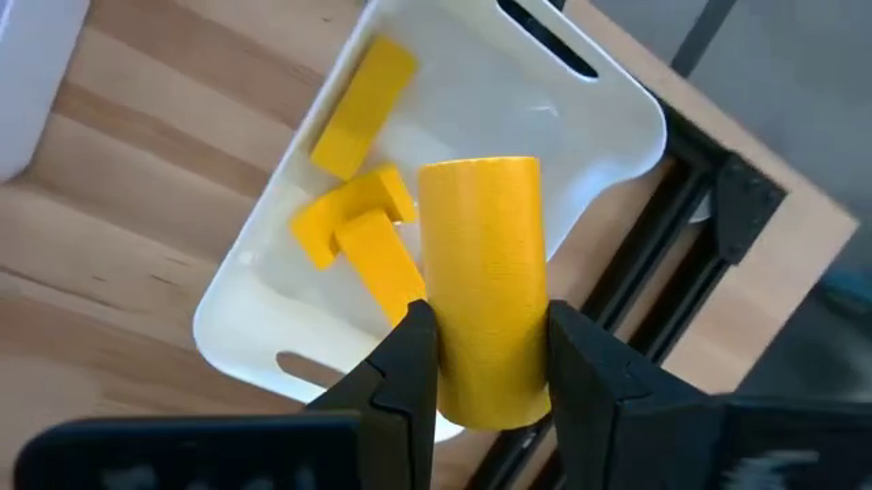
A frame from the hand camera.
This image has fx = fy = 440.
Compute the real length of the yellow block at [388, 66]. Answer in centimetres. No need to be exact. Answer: 7 centimetres
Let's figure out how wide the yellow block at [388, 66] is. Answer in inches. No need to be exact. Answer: 1 inch
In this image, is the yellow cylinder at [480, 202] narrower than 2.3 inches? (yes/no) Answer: yes
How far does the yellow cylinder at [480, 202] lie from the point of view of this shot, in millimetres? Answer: 89 millimetres
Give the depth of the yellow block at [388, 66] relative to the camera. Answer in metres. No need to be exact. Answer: 0.22 metres
